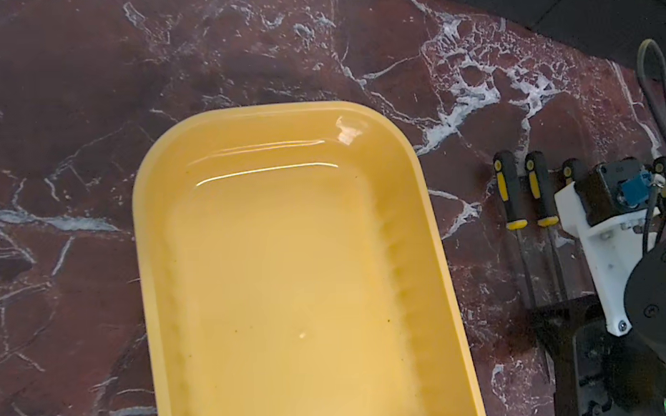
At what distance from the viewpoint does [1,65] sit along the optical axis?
0.32m

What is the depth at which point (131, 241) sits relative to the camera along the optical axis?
12.39 inches

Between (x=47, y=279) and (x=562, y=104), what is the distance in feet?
1.40

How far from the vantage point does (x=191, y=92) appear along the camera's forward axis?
0.35m

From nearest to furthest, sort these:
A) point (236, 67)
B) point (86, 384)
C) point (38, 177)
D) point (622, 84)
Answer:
point (86, 384) < point (38, 177) < point (236, 67) < point (622, 84)

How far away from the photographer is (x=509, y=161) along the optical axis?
0.40 m

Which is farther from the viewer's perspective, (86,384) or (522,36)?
(522,36)

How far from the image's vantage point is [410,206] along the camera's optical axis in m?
0.32

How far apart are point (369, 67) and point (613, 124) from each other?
26.4 cm

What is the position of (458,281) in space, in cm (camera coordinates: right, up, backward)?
(9.9, -5.3, -36.4)

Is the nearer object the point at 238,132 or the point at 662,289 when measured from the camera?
the point at 662,289

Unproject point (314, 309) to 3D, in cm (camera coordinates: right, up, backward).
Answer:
(-1.0, -6.2, -32.8)

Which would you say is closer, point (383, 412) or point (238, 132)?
point (238, 132)

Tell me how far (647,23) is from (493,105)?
161 millimetres

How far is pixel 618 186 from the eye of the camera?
26.8 centimetres

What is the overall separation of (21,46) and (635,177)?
38.6cm

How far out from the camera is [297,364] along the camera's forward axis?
31.6 cm

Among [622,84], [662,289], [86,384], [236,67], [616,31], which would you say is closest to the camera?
[662,289]

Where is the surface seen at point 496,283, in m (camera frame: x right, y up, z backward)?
(0.133, -0.056, -0.372)

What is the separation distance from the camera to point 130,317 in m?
0.30

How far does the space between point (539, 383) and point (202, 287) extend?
25.8 centimetres

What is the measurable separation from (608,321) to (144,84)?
0.33 m

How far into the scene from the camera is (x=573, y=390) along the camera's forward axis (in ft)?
0.88
